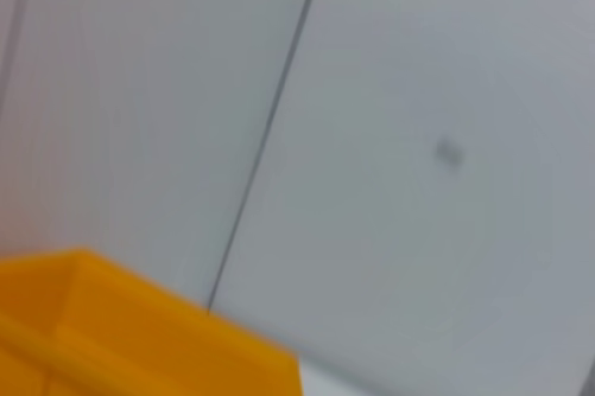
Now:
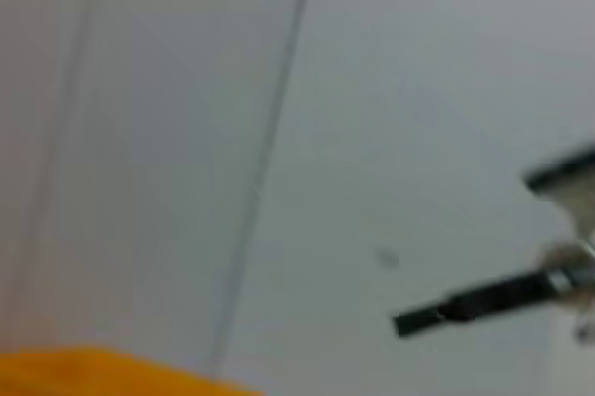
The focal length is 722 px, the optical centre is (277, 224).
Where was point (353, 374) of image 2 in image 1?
[349, 235]
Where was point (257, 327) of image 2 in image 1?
[243, 166]
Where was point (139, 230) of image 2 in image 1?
[104, 45]
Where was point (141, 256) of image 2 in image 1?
[106, 80]
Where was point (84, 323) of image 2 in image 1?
[21, 167]
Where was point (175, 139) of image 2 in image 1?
out of view
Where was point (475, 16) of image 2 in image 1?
out of view
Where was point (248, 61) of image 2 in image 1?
out of view
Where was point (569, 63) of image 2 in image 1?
out of view
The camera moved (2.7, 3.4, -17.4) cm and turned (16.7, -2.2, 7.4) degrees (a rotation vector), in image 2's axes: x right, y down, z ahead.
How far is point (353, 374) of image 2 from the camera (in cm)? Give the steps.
Same point in image 1: (349, 235)
Lens distortion: small
Without the rotation = (349, 235) rotated by (-16.7, 2.2, -7.4) degrees = (396, 441)
Disparity in y = 441 - 374 = 67 px
Pixels from centre = 441 - 224 = 217 px
Depth = (focal length * move down - pixels from centre * move ahead) / disparity = (722 * 3.4 - 217 * (-17.4)) / 67 = (2454.8 - (-3775.8)) / 67 = 6230.6 / 67 = 93.0 cm
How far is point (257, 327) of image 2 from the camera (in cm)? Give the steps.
Same point in image 1: (243, 166)
Lens distortion: small
Without the rotation = (243, 166) rotated by (-16.7, 2.2, -7.4) degrees = (277, 381)
Disparity in y = 381 - 327 = 54 px
Pixels from centre = 381 - 224 = 157 px
Depth = (focal length * move down - pixels from centre * move ahead) / disparity = (722 * 3.4 - 157 * (-17.4)) / 54 = (2454.8 - (-2731.8)) / 54 = 5186.6 / 54 = 96.0 cm
